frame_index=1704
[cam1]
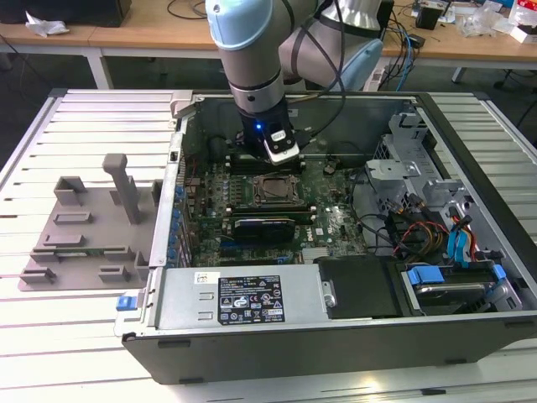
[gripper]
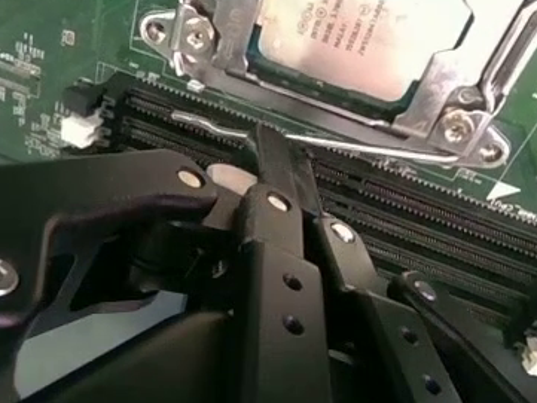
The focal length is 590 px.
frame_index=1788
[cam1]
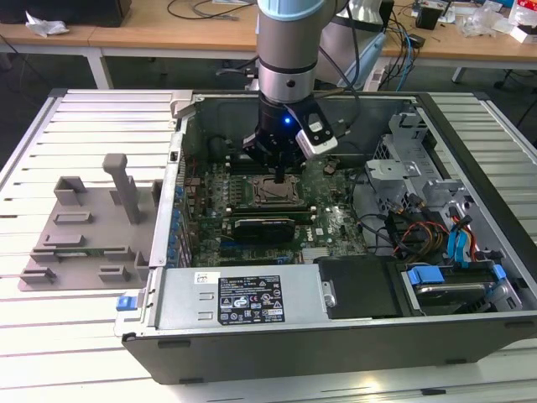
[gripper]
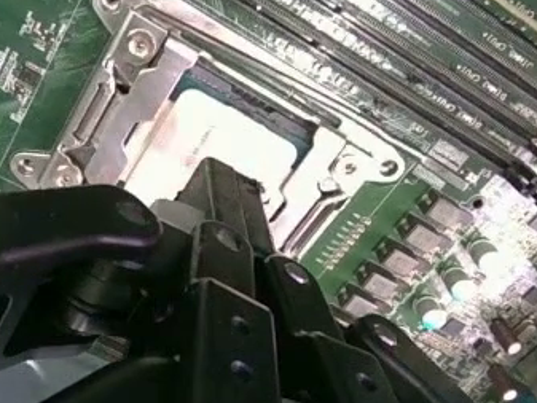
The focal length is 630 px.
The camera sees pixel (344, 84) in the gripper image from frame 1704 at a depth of 14.8 cm.
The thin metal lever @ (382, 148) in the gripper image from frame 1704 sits 16.3 cm from the camera.
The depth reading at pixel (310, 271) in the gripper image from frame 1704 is 9.8 cm.
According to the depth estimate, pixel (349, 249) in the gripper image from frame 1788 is 21.2 cm from the camera.
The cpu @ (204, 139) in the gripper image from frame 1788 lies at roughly 18.0 cm from the camera.
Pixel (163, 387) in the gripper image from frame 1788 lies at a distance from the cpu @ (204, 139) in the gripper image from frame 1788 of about 10.8 cm.
